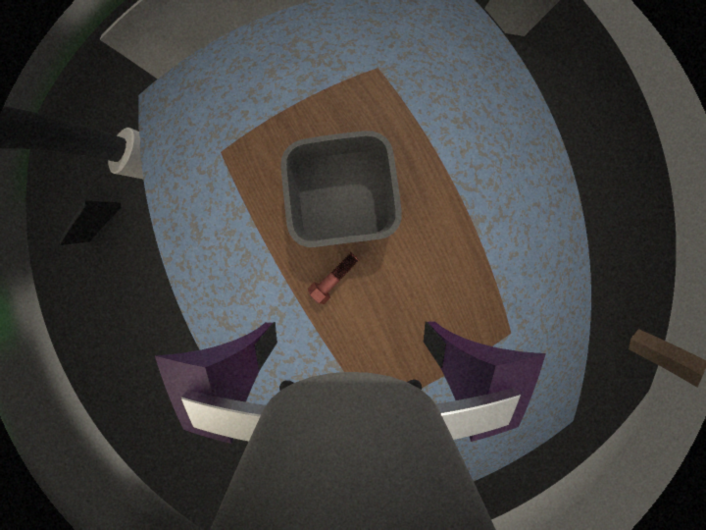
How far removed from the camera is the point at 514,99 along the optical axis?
263mm

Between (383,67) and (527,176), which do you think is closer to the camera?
(383,67)

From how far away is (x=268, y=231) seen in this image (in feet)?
0.967

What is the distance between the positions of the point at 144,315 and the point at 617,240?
3.520 metres

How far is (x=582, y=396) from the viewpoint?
4.115ft

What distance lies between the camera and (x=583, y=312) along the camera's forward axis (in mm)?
315

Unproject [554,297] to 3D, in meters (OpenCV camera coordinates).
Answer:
(0.351, 0.057, 0.310)

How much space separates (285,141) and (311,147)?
6.5 cm

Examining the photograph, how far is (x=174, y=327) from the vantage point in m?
1.129

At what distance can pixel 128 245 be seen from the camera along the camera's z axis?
1.058 m

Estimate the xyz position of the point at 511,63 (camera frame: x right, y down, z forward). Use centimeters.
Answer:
(28.5, -36.2, 25.1)

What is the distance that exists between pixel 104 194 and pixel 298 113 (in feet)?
6.264

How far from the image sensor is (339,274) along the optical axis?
0.285 meters

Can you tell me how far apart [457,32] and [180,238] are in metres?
0.573

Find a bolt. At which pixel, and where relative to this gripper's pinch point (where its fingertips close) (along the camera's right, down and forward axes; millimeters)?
[331,280], offset (-23, -24, 142)

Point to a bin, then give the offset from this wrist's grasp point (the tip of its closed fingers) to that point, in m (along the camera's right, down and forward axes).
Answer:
[340,188], offset (-0.013, -0.136, 0.143)

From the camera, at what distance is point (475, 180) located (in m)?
0.285

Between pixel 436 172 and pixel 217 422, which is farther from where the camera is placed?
pixel 436 172

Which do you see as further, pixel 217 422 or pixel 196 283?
pixel 196 283
